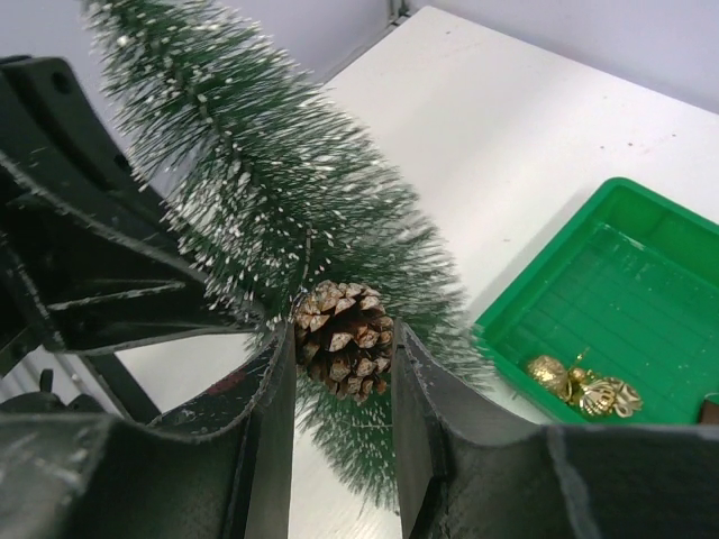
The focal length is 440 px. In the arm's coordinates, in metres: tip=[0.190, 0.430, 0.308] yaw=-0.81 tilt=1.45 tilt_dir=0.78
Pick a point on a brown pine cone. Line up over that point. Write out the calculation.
Brown pine cone: at (347, 337)
Where the gripper would land: (348, 332)
Offset right in the image ~ 0.002 m
Offset up in the image ~ -0.009 m
Image right, in the arm's axes = (cos(yaw), sin(yaw)) = (cos(-0.81), sin(-0.81)) = (0.689, -0.724)
Image up, in the arm's axes = (-sin(yaw), cos(yaw)) = (0.724, 0.689)
Move = offset right * image right + offset up * image up = 0.002 * (0.689, -0.724) + (-0.009) * (0.724, 0.689) = (-0.005, -0.008) m
Goal = tip + move = (0.190, 0.430) + (-0.005, -0.008) = (0.185, 0.422) m
Length of the move = sqrt((-0.005)**2 + (-0.008)**2) = 0.009 m
Lined up already (within 0.02 m)? 0.009 < 0.02, so yes
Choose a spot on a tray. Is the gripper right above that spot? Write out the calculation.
Tray: at (629, 293)
Where the gripper would land: (348, 332)
Offset right in the image ~ 0.250 m
Offset up in the image ~ 0.160 m
Image right, in the arm's axes = (cos(yaw), sin(yaw)) = (cos(-0.81), sin(-0.81)) = (0.689, -0.724)
Image up, in the arm's axes = (-sin(yaw), cos(yaw)) = (0.724, 0.689)
Move = offset right * image right + offset up * image up = 0.250 * (0.689, -0.724) + 0.160 * (0.724, 0.689) = (0.288, -0.071) m
Goal = tip + move = (0.190, 0.430) + (0.288, -0.071) = (0.478, 0.359) m
Length of the move = sqrt(0.288**2 + (-0.071)**2) = 0.297 m
Lined up (within 0.02 m)? 0.297 >= 0.02, so no
